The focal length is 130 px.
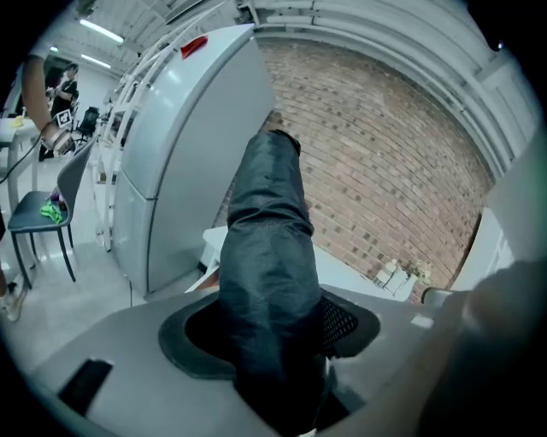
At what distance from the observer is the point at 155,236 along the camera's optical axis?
1.615 ft

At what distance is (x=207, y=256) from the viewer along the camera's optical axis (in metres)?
1.020

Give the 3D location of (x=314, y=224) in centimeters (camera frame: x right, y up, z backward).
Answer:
(26.9, -2.6, -80.8)

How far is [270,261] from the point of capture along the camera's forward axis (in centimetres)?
7.9

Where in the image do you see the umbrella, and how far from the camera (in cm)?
(267, 247), 8.3 cm

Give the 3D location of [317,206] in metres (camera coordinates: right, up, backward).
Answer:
(0.287, 0.088, -0.790)

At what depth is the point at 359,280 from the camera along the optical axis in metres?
0.609

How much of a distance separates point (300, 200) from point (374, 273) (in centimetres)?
100.1

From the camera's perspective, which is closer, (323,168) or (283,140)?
(283,140)

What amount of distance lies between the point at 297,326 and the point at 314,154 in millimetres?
884

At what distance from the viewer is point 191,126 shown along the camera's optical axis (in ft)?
1.261

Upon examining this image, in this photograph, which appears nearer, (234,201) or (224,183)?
(234,201)

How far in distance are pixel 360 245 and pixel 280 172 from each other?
34.28 inches

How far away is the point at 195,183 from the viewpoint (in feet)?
1.899

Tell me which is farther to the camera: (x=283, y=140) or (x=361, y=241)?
(x=361, y=241)

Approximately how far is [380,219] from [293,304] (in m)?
0.925

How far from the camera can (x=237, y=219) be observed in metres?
0.100

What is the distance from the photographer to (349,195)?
0.731 m
